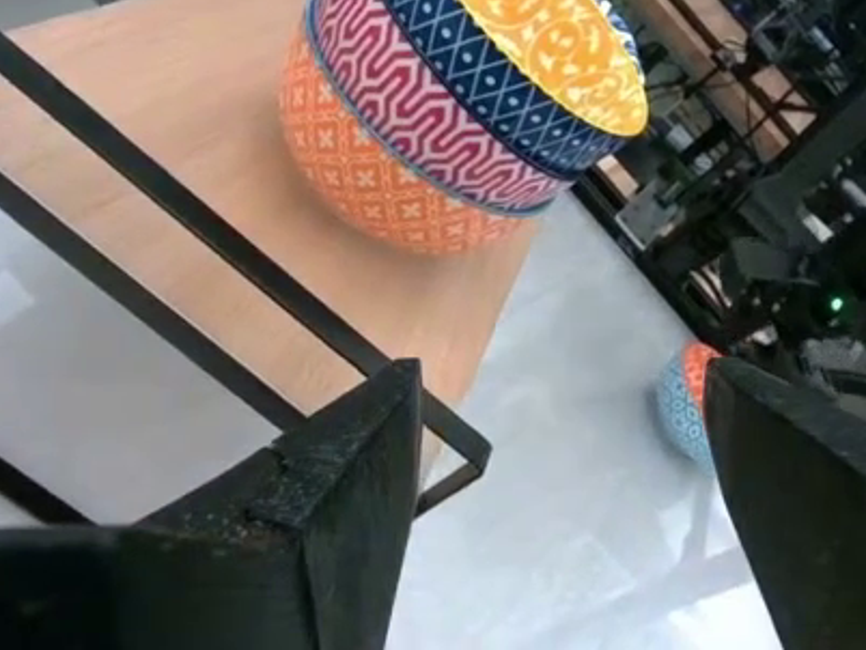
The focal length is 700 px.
Taken left-right from the claw, the bowl at (406, 104) is located 4.0 cm to the left.
To aim directly at the bowl at (406, 104), the end effector must shift, in its own camera frame, up.
